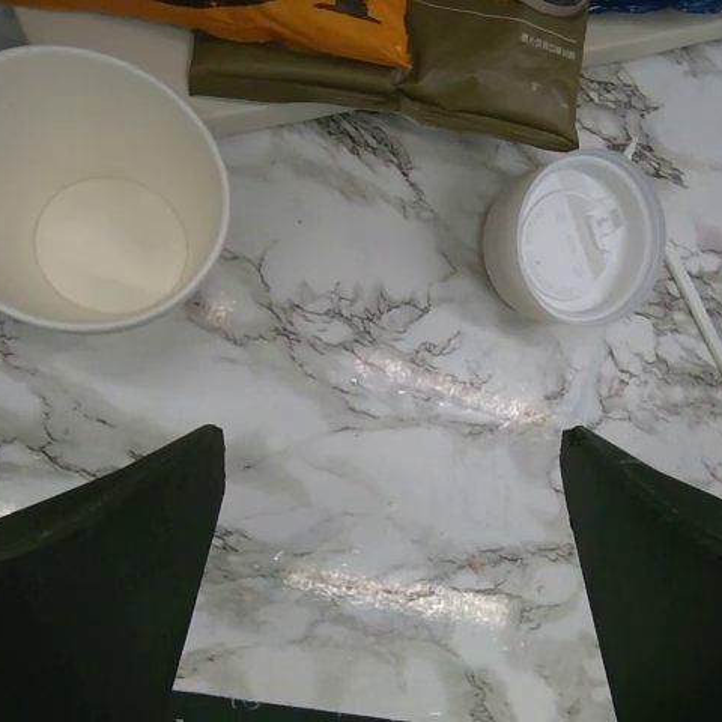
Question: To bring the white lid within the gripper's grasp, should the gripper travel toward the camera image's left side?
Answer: no

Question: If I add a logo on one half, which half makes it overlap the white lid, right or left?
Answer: right

